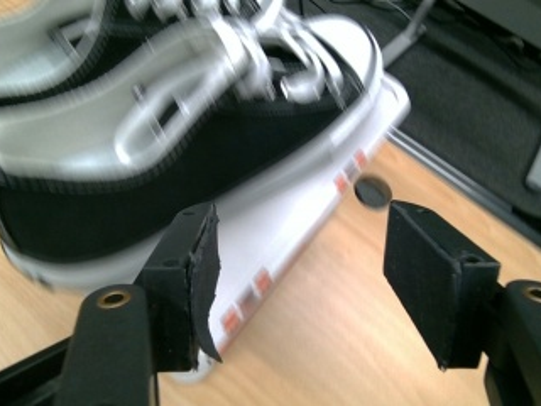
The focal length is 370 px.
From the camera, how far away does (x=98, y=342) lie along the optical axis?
0.183 ft

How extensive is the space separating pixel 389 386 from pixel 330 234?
158 millimetres

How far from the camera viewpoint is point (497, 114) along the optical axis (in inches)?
62.67

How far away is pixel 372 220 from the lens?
0.423 metres

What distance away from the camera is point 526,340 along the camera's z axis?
5.7cm

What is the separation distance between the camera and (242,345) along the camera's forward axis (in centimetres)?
33.7

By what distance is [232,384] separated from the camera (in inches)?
12.60

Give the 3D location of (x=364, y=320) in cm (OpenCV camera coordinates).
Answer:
(9.4, 11.8, 36.8)

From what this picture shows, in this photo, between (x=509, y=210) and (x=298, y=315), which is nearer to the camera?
(x=298, y=315)

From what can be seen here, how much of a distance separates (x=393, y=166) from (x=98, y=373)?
1.500 ft

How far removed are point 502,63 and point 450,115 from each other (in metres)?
0.545

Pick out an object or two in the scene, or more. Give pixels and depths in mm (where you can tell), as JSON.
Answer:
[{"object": "blurred black sneaker", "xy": [109, 170]}, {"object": "wooden counter", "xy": [311, 337], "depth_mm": 351}, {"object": "white rack", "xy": [295, 210]}]

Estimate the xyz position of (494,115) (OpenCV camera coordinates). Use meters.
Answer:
(0.971, -0.378, 1.580)

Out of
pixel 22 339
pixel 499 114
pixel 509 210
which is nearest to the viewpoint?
pixel 22 339

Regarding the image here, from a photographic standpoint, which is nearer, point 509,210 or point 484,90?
point 509,210

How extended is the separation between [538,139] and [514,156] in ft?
0.609

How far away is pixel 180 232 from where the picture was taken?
0.282 feet

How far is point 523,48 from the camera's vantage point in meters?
1.784
